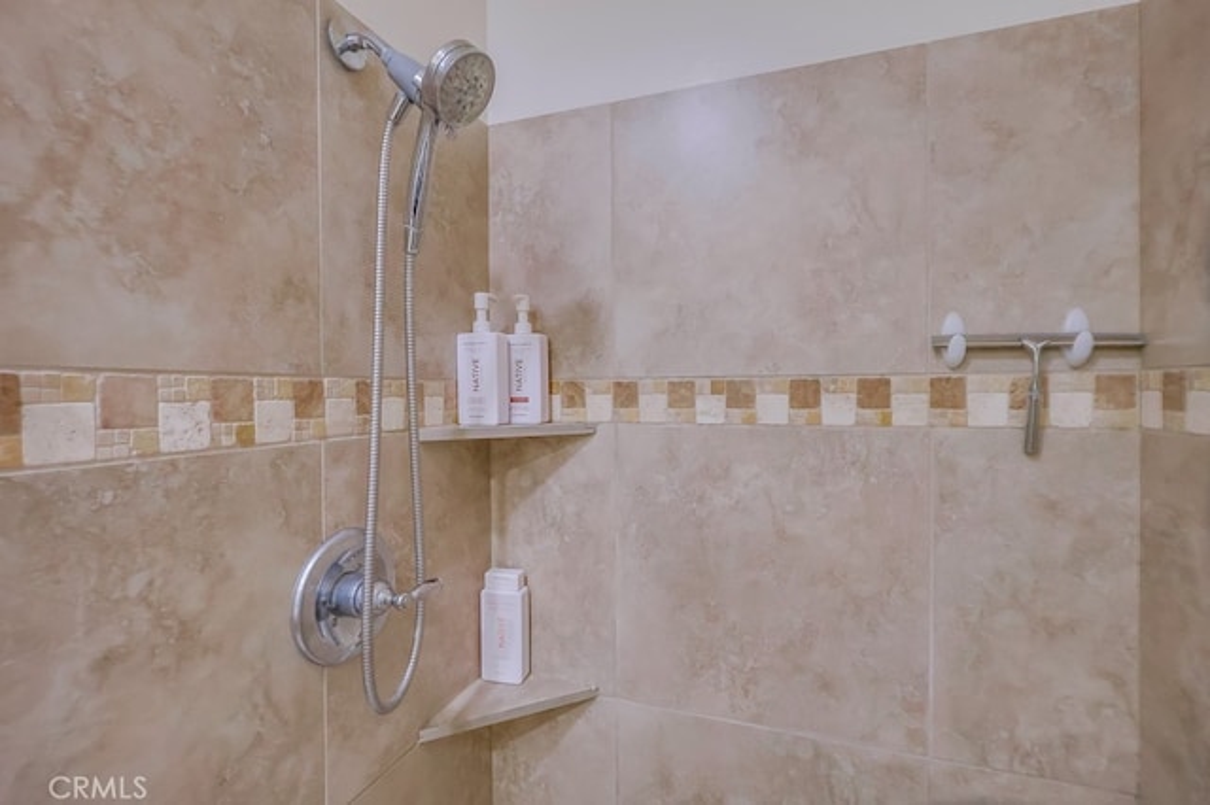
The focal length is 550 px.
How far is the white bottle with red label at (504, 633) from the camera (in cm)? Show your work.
Opposite edges: (505, 567), (504, 683)
Real span ≈ 22.0 cm
Span in the image = sqrt((505 - 504)^2 + (683 - 567)^2) = 116 px
Depth = focal length * real span / span in the image = 550 * 22.0 / 116 = 104.3 cm
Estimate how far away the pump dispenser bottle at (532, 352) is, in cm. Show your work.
Opposite edges: (526, 295), (529, 424)
Real span ≈ 23.5 cm
Span in the image = sqrt((529 - 526)^2 + (424 - 295)^2) = 129 px
Depth = focal length * real span / span in the image = 550 * 23.5 / 129 = 100.2 cm
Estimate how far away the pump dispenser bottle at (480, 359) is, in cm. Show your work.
Opposite edges: (483, 291), (482, 426)
Real span ≈ 23.3 cm
Span in the image = sqrt((483 - 482)^2 + (426 - 291)^2) = 135 px
Depth = focal length * real span / span in the image = 550 * 23.3 / 135 = 94.9 cm
